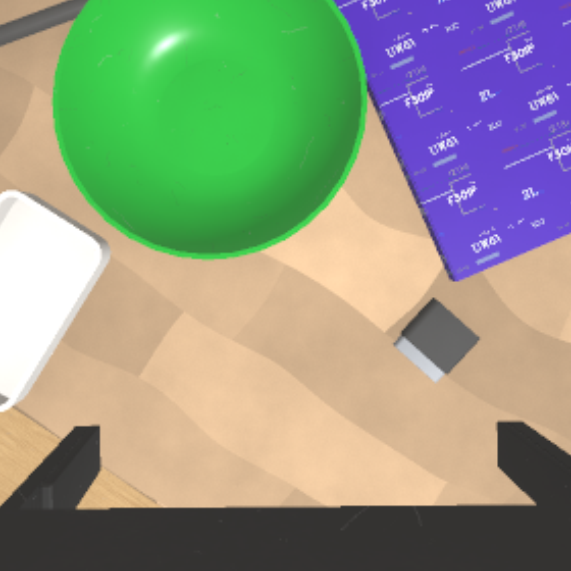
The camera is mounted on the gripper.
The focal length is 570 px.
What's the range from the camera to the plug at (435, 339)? 346 mm
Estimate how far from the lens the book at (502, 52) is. 328 mm
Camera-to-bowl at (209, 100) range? 334 mm
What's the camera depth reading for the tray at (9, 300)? 344 mm
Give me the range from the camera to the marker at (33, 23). 320 mm
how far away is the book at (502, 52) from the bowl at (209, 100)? 172 mm
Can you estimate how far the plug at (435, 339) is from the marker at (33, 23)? 303 mm
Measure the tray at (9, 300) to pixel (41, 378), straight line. 52 mm
